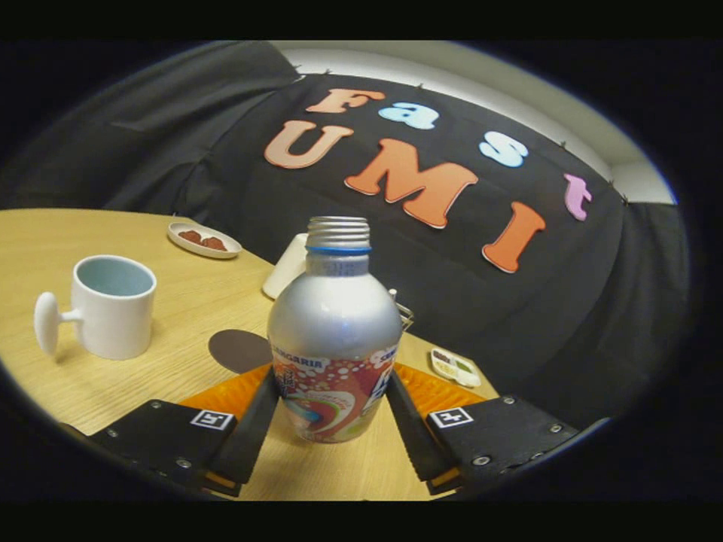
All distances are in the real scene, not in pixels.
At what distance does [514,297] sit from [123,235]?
102.1 cm

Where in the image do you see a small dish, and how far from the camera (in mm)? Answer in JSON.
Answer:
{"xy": [205, 240], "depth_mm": 484}

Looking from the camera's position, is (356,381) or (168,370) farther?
(168,370)

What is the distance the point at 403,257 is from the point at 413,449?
0.650 meters

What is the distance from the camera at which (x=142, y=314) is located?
0.123 metres

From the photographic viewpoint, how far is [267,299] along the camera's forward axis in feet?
1.363

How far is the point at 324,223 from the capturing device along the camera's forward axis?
101mm

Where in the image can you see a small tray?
[455,366]

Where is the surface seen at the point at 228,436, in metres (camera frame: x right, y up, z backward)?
(-0.044, -0.067, -0.057)

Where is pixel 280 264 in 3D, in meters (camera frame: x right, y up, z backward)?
(-0.145, 0.014, -0.427)

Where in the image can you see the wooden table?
[32,248]

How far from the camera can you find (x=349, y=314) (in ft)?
0.319

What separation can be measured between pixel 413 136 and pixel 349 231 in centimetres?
73.1

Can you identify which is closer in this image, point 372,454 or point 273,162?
point 372,454

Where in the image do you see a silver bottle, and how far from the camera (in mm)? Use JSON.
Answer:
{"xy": [334, 331], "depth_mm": 93}

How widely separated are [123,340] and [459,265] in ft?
2.419

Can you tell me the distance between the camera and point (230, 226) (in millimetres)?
755

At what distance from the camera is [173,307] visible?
9.55 inches

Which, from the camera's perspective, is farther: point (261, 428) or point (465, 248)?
point (465, 248)

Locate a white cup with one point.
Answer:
(111, 309)

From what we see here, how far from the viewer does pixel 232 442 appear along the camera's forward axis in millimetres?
55

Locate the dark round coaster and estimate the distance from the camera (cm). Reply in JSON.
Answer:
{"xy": [237, 350], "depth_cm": 24.6}

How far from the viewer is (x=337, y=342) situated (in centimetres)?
9.3
